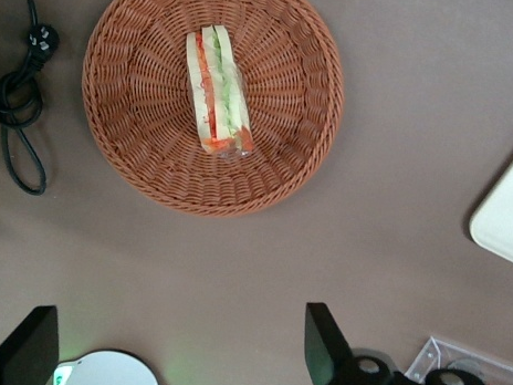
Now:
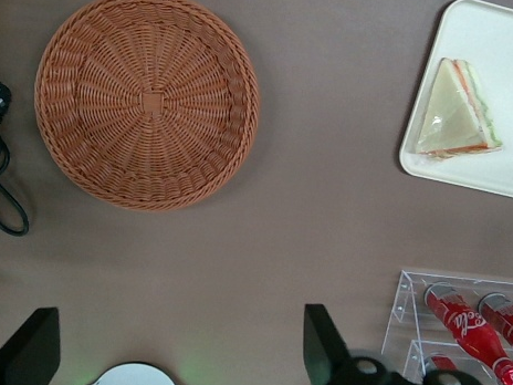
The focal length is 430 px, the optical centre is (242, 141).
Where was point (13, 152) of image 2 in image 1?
[47, 104]
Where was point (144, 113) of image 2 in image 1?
hidden
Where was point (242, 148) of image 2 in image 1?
[304, 172]
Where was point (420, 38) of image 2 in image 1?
out of view
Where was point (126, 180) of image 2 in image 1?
[163, 169]
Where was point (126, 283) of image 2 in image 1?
[134, 272]
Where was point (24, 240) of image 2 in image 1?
[37, 200]
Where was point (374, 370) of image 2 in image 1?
on the gripper
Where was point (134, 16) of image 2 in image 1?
out of view
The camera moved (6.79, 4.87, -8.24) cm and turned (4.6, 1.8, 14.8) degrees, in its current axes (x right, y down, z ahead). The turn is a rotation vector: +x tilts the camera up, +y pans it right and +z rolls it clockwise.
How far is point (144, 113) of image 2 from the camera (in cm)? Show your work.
Same point in image 1: hidden, so can't triangulate
Depth by eye ≈ 61.1 cm
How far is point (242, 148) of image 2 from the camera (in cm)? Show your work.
Same point in image 1: (304, 172)
Lens distortion: small
Without the rotation = (304, 172) rotated by (-4.6, -1.8, -14.8) degrees = (301, 191)
Parallax in x = 301 - 242 = 59 px
Pixels from centre = 301 - 242 = 59 px
Depth = (focal length × move right - pixels from centre × move ahead) / parallax = (430 × 6.79 - 59 × (-8.24)) / 59 = (2919.7 - (-486.16)) / 59 = 3405.86 / 59 = 57.7 cm
